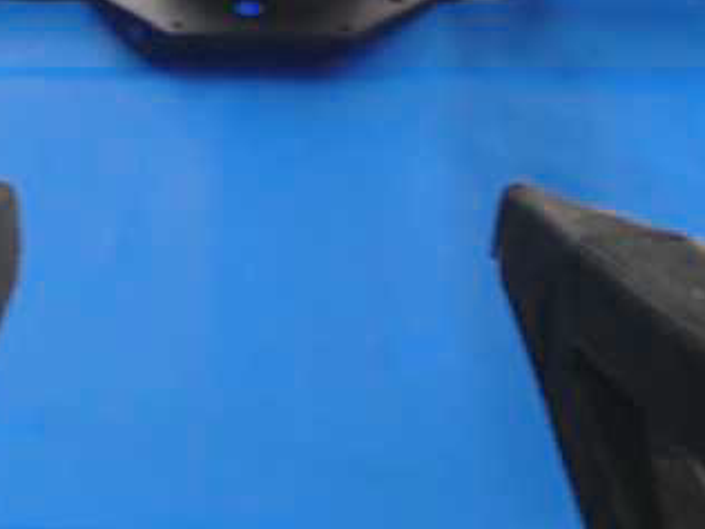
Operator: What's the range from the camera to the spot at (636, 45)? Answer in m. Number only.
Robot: 0.696
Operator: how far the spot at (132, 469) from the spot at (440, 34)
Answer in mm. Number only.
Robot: 299
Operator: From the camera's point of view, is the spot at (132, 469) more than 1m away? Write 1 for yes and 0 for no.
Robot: 0
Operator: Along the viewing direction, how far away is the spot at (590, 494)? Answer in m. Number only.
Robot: 0.138
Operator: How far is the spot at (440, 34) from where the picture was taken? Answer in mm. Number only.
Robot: 690
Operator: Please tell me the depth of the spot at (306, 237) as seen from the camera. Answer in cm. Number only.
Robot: 58.3
